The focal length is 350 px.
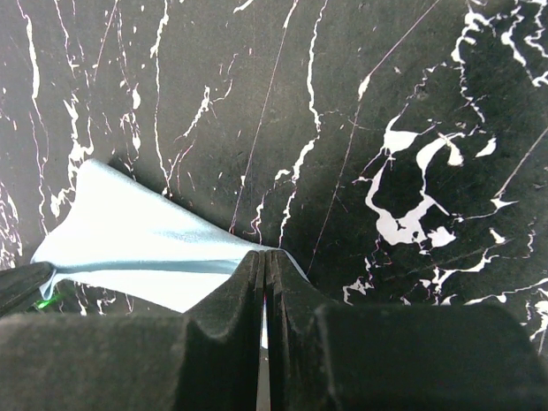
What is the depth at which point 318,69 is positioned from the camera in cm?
11.4

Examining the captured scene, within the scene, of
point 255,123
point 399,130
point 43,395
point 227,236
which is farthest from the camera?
point 227,236

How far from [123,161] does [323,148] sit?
0.12 metres

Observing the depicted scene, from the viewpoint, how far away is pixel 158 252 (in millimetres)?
200

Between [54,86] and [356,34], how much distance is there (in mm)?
184

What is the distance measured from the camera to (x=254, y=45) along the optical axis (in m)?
0.12

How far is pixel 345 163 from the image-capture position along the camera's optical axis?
12.0 cm

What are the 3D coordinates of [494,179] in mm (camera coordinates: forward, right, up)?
(97, 62, 7)

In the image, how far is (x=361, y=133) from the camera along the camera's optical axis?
0.11 metres

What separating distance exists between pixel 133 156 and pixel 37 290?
0.269 ft

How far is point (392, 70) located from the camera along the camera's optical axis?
102mm

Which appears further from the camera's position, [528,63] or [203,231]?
[203,231]

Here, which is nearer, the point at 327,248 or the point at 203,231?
the point at 327,248

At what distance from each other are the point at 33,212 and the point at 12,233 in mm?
78

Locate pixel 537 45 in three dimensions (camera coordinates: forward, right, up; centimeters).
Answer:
(8.2, 6.3, 3.8)

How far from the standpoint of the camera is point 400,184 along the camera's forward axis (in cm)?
11.2

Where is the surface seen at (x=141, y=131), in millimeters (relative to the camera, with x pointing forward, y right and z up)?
(174, -66, 37)

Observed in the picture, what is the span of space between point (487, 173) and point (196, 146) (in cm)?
11.3

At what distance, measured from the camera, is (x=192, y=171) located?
0.16m

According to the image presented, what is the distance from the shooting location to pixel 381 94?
0.347 ft

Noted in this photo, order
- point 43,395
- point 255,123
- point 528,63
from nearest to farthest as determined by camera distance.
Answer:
point 43,395 < point 528,63 < point 255,123

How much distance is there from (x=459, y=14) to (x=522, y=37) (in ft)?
0.05

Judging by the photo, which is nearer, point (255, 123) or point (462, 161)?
point (462, 161)
